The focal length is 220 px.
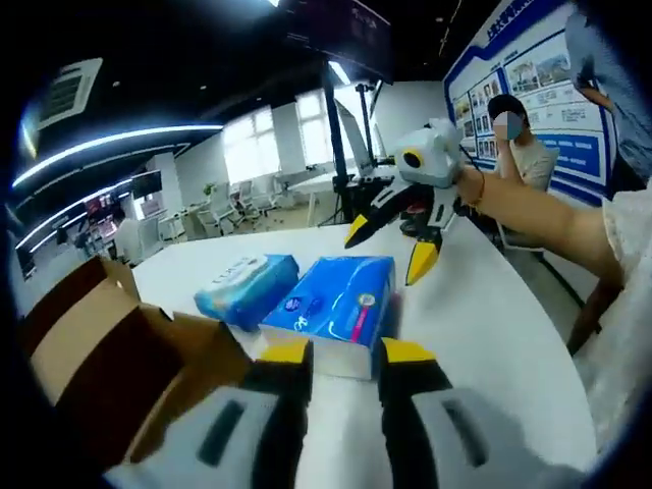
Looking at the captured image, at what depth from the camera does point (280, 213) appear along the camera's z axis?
164.57 inches

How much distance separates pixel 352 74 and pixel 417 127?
1.61 meters

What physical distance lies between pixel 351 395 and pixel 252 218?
4133 millimetres

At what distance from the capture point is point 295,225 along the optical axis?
319.8 cm

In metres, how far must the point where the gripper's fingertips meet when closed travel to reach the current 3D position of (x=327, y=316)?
0.04

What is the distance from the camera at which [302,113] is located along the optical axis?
389.3cm

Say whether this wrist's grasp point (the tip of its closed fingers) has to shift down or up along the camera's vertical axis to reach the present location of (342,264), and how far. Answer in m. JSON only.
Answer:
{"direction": "up", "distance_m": 0.031}

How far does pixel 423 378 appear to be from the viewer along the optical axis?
0.07 meters

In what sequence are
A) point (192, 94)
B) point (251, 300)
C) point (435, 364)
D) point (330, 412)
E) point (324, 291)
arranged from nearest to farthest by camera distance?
point (435, 364) < point (330, 412) < point (324, 291) < point (251, 300) < point (192, 94)

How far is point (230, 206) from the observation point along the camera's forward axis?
304.7cm

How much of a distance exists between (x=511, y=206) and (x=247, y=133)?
17.167 feet

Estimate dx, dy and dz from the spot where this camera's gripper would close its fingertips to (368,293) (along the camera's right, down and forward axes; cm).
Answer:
(2.7, -1.0, 5.8)

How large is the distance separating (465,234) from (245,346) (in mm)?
439

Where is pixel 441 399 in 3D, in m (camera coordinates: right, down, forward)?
(0.034, 0.052, 0.053)

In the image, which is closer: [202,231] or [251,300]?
[251,300]

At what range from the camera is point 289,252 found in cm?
45.8

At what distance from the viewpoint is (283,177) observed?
4.30m

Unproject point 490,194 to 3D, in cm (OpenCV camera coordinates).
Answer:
(22.8, -8.1, 26.1)

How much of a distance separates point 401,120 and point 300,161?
7.444 feet

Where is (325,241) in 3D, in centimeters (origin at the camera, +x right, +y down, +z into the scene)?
(-3.4, -1.2, 47.8)

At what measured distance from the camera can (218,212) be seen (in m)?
2.78

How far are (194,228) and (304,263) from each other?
11.611 feet

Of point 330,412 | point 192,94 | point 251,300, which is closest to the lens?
point 330,412

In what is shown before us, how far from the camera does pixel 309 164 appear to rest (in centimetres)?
426.8

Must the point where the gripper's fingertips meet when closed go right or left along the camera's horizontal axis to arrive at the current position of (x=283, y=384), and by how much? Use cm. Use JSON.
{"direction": "left", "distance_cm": 1.9}

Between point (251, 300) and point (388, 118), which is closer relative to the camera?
point (251, 300)

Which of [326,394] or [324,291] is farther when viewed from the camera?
[324,291]
